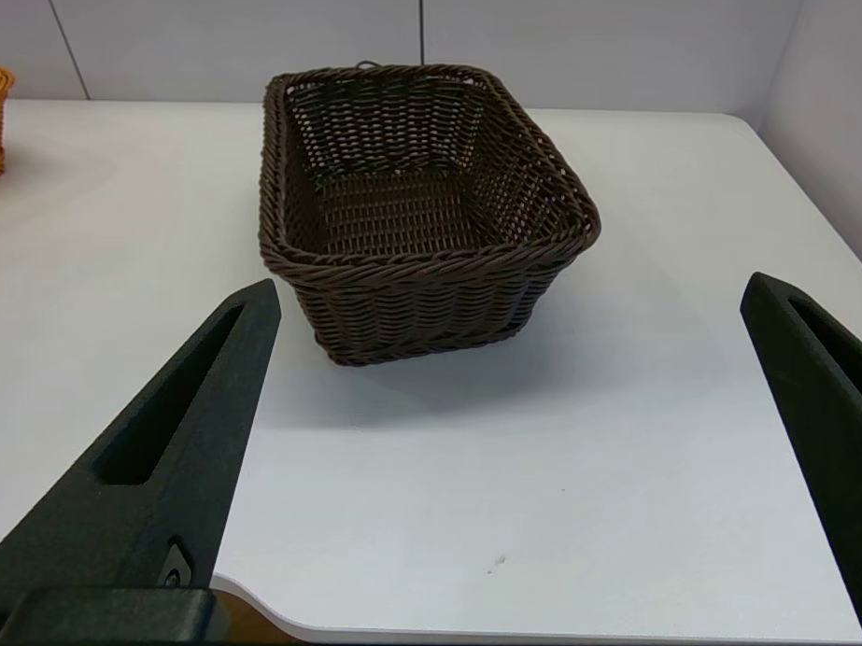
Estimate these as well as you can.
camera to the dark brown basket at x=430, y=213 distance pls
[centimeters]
52.9 cm.

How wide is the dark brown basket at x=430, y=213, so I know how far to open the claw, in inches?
7.8 in.

